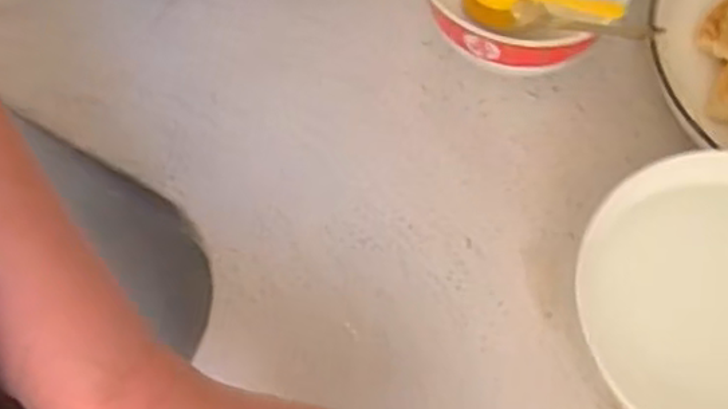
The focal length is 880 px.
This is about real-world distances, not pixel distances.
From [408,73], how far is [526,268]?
0.140 meters

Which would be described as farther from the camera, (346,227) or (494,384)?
(346,227)

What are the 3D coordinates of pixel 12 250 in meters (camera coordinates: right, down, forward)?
(-0.111, 0.014, 0.289)

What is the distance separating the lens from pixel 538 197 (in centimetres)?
46.4

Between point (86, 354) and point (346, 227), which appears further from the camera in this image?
point (346, 227)

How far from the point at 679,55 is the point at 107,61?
12.79 inches

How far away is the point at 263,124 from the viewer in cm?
49.6

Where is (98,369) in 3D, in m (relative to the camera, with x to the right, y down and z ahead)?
(-0.083, 0.052, 0.284)

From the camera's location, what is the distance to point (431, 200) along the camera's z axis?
1.527ft

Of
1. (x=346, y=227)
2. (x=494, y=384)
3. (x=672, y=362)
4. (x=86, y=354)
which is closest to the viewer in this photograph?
(x=86, y=354)

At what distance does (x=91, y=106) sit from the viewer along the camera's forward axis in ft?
1.639

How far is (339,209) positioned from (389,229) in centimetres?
2.9

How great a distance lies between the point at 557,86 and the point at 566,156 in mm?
45

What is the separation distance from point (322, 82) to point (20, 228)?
245 mm

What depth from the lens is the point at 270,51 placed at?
51.9cm

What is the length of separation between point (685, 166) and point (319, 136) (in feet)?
0.645

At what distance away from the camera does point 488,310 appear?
43.3 cm

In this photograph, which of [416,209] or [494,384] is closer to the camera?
[494,384]

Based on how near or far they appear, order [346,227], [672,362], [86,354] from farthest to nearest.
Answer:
[346,227] > [672,362] > [86,354]

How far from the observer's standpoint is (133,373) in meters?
0.284

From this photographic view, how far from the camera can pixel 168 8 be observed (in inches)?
20.75

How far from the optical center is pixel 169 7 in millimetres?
528

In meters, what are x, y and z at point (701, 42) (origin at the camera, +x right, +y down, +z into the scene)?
(0.190, -0.091, 0.484)
